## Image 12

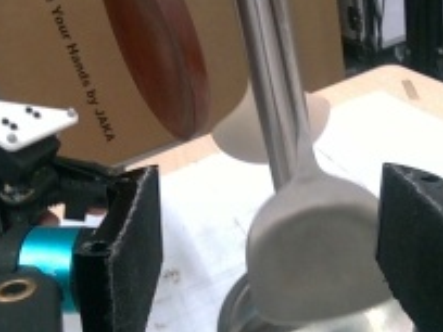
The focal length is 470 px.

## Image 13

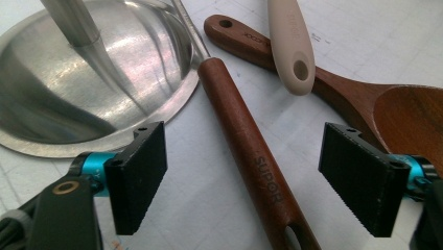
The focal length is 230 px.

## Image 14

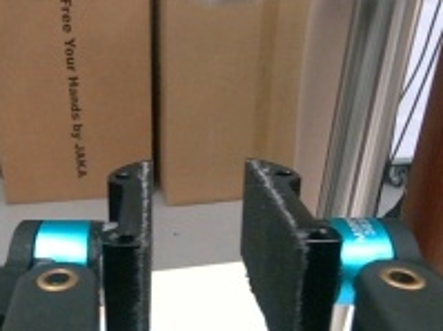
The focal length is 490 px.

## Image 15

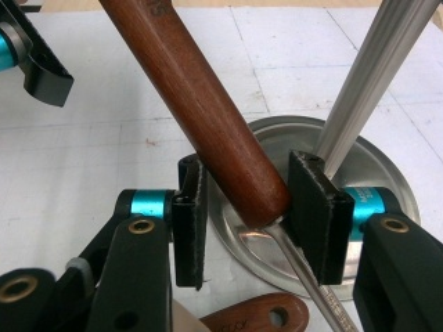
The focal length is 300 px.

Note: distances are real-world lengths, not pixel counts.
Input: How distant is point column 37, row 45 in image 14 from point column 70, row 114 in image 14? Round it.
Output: 11 inches
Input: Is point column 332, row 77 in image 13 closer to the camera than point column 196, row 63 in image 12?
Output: yes
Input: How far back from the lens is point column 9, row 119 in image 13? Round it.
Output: 5 inches
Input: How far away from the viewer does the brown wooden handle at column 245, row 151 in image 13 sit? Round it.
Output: 4 inches
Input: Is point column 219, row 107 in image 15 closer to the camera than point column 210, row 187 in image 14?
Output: yes
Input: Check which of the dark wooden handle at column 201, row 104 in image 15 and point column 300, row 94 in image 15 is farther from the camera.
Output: point column 300, row 94 in image 15
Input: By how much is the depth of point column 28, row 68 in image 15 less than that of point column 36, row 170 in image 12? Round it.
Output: 10 inches
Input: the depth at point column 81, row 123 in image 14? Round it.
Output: 73 inches
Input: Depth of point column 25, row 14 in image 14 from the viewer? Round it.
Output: 64 inches
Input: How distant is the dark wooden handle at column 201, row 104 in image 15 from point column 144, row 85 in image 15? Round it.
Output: 8 inches
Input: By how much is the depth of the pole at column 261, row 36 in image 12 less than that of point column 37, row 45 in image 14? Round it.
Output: 57 inches
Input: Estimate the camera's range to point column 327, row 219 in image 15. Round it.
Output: 3 inches
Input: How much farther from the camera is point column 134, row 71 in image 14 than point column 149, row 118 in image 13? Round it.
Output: 66 inches
